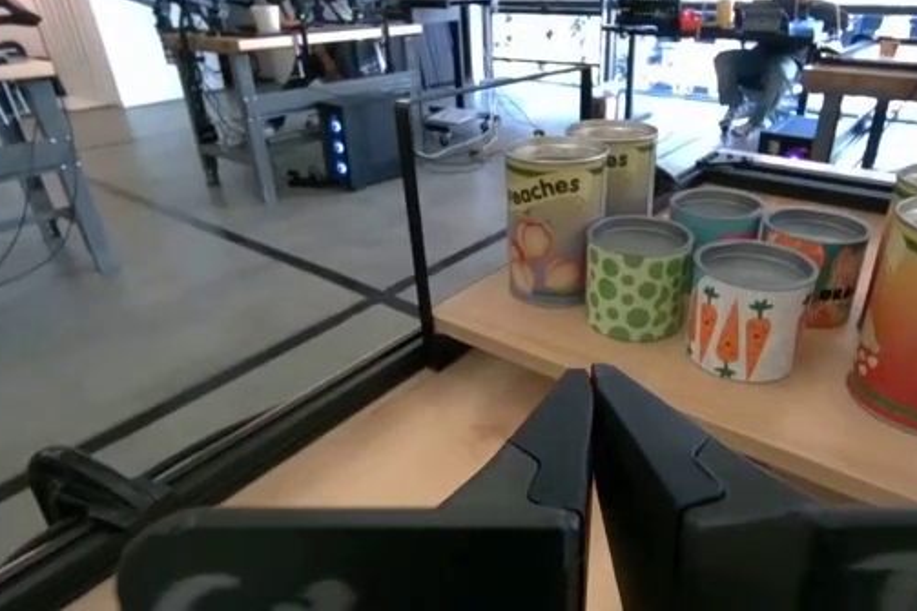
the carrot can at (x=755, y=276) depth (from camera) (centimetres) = 32.1
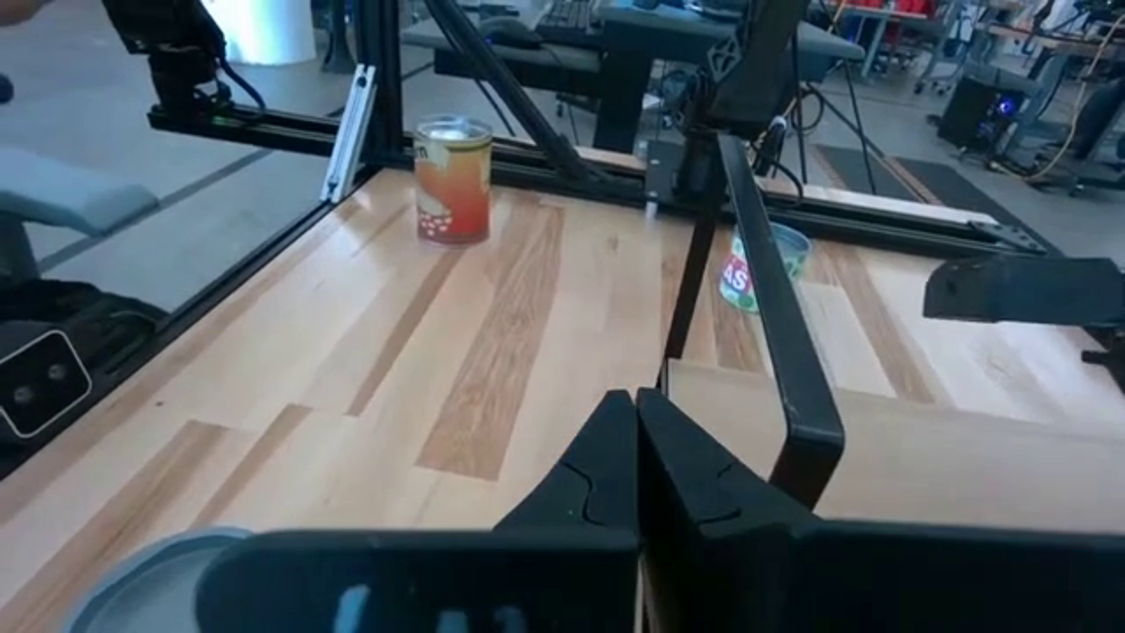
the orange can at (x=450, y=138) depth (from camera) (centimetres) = 47.5
